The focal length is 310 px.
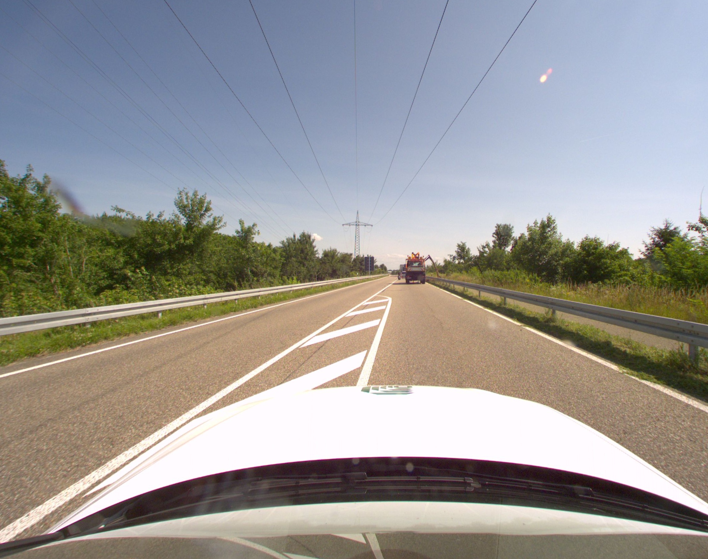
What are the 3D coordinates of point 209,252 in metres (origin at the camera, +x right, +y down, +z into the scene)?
(-8.30, -1.57, 19.12)

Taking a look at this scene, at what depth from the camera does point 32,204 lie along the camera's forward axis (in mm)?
11863

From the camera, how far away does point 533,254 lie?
26.5m

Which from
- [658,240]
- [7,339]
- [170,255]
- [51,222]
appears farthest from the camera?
[658,240]

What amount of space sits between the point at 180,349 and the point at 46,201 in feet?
33.0

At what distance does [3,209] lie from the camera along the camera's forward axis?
36.8ft

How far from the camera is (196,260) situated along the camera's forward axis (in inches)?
756

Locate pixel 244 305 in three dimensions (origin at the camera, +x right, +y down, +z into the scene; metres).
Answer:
(-4.40, 1.05, 13.42)

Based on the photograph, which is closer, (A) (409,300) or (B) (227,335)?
(B) (227,335)

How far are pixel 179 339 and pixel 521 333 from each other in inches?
313

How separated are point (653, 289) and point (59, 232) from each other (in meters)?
23.6

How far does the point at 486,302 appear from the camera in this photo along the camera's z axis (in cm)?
1303

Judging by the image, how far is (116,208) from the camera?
16.6 meters

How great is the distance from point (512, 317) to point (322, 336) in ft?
19.8

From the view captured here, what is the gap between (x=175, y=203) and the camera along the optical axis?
56.3 ft

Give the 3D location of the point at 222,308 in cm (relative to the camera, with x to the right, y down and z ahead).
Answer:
(-472, 104, 1201)

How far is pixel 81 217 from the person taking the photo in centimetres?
1494

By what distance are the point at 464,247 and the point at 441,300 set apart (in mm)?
42183

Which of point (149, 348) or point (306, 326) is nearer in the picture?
point (149, 348)

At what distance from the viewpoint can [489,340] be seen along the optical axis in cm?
650

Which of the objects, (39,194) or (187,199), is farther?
(187,199)

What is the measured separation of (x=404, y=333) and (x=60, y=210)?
44.3 feet

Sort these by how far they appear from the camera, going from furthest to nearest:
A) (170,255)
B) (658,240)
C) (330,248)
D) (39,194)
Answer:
1. (330,248)
2. (658,240)
3. (170,255)
4. (39,194)
